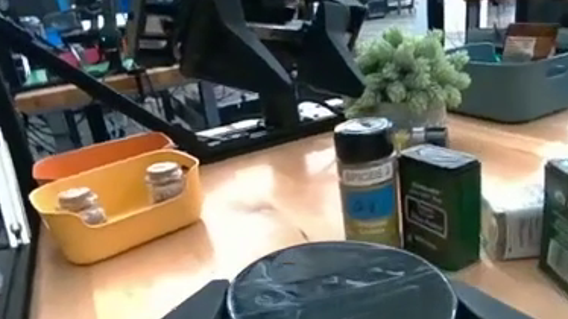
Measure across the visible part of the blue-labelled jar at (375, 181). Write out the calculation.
Actual span ~ 4.1 cm
Edge pixels: (340, 186), (396, 179)
Span in the image = sqrt((396 - 340)**2 + (186 - 179)**2) = 56 px
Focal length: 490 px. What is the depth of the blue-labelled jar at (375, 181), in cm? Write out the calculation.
Distance from the camera = focal length * actual span / span in the image = 490 * 4.1 / 56 = 35.9 cm
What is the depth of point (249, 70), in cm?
29.8
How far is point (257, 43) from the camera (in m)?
0.296
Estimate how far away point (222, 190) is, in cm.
59.3
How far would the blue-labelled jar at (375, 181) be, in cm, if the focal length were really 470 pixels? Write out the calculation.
Distance from the camera = focal length * actual span / span in the image = 470 * 4.1 / 56 = 34.4 cm
